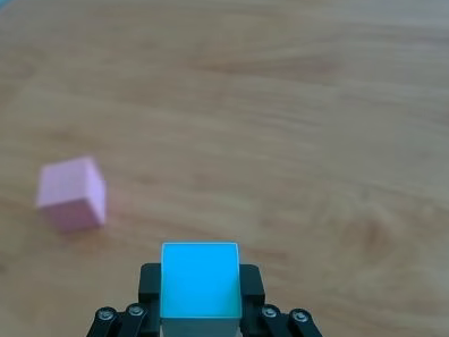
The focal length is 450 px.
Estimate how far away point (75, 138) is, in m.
0.32
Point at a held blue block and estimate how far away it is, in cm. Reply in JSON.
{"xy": [200, 289], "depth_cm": 16.3}
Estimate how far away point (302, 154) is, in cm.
27.3
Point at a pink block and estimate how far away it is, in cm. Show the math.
Position in the image: (73, 193)
Opposite edges: (66, 161), (75, 231)
Size in the image = sqrt((75 - 66)**2 + (231 - 161)**2) = 71 px
Actual size ~ 4.2 cm
Depth = focal length * actual size / size in the image = 450 * 4.2 / 71 = 26.6 cm
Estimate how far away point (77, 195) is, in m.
0.25
